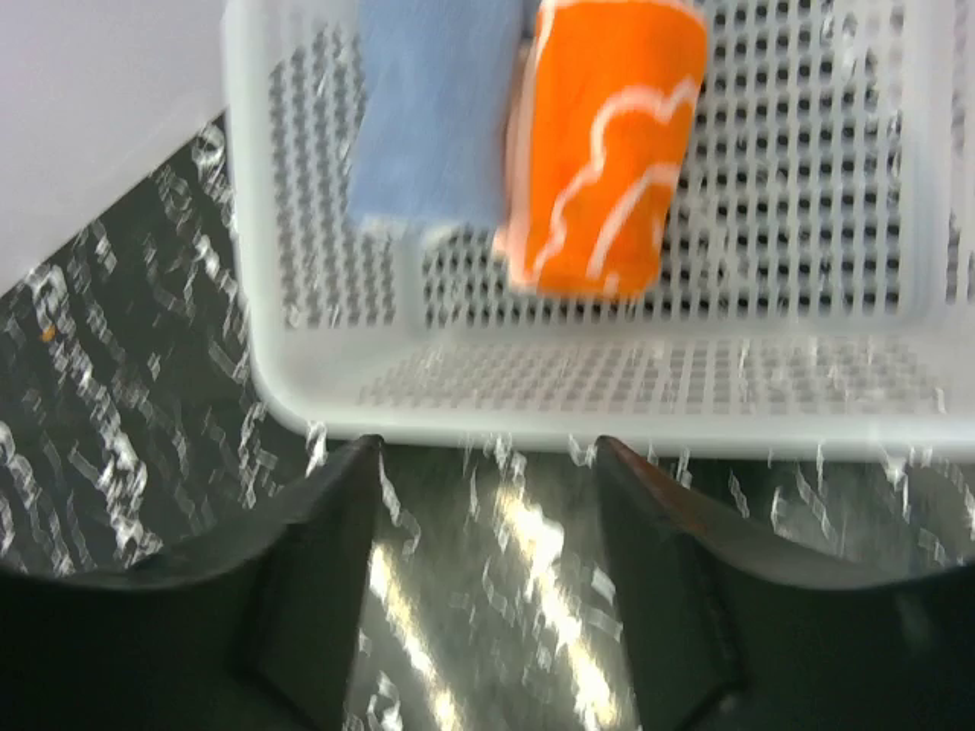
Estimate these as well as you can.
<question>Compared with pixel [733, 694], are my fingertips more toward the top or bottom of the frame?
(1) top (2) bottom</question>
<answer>1</answer>
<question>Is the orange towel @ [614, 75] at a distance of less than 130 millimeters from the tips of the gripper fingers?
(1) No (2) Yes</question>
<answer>1</answer>
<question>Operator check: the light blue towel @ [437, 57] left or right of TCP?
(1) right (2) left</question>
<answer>2</answer>
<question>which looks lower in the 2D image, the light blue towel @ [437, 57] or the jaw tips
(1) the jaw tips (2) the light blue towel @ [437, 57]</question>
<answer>1</answer>
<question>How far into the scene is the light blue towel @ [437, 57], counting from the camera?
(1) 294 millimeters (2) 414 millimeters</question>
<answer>1</answer>
